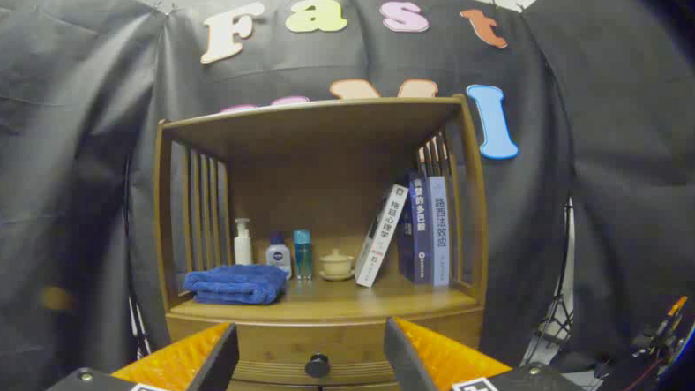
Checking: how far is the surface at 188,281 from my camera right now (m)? 0.455 m
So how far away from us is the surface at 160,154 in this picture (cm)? 43.7 cm
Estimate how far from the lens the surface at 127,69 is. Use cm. 71.0 cm
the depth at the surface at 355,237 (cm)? 77.7 cm
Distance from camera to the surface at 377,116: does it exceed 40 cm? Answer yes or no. yes
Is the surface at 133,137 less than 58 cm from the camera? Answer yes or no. no
